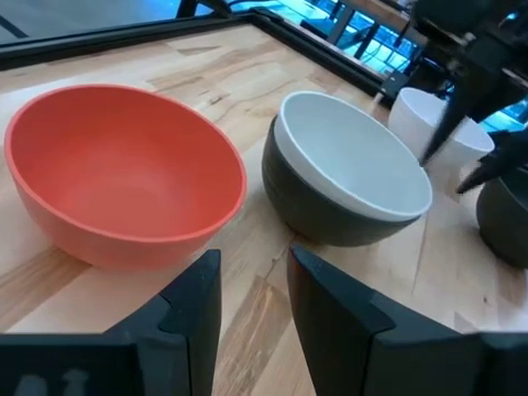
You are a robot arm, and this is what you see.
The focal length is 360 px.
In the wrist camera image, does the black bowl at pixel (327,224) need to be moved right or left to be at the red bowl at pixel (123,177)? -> Left.
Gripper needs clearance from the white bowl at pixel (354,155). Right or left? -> Left.
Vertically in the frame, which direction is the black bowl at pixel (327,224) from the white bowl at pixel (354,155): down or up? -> Down.
